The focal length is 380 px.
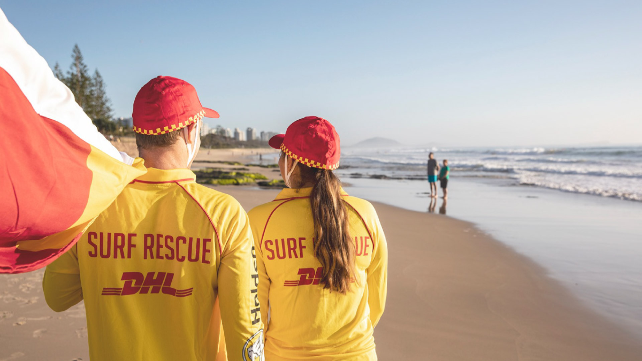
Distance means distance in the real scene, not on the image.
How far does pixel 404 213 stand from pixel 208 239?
32.9 ft

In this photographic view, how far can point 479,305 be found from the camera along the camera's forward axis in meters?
4.82

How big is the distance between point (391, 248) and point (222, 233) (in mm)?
6277

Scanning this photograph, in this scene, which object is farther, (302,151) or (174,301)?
(302,151)

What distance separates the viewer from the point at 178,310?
145 cm

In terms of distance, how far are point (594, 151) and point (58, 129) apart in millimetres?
60041

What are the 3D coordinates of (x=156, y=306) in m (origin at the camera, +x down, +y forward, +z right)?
(0.48, 1.45, -0.63)

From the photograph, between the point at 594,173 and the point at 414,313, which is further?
the point at 594,173

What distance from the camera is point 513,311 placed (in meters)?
4.68

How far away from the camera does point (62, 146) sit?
900 mm

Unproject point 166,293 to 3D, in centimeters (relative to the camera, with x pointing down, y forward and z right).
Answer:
(43, 145, -59)

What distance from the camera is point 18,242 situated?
96 centimetres

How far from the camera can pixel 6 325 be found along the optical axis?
149 inches

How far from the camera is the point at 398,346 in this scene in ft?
12.6

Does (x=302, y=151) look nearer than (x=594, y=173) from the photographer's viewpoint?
Yes

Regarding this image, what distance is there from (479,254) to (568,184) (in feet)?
47.7

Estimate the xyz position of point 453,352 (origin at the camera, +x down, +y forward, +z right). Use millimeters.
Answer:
(1686, 3723, 1293)

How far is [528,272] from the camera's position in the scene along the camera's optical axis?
606 centimetres

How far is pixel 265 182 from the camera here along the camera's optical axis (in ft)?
63.2

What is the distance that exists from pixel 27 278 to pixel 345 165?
33712 mm

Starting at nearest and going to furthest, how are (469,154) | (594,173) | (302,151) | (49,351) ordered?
(302,151) < (49,351) < (594,173) < (469,154)

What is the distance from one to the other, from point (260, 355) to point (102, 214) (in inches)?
31.9

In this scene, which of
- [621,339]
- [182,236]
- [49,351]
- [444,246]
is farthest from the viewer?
[444,246]
